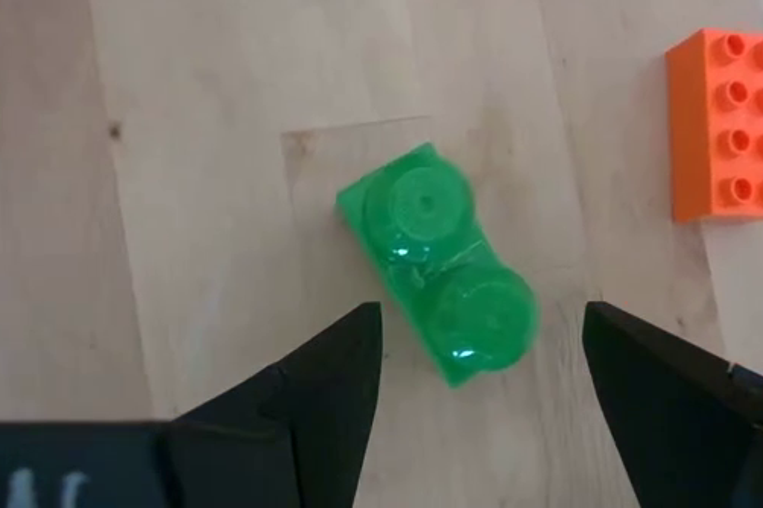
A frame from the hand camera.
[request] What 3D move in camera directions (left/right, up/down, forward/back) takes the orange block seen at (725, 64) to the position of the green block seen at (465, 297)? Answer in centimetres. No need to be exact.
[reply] 9 cm to the left, 7 cm down, 4 cm back.
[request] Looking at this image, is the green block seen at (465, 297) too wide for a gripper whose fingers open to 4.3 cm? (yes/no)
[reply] No.
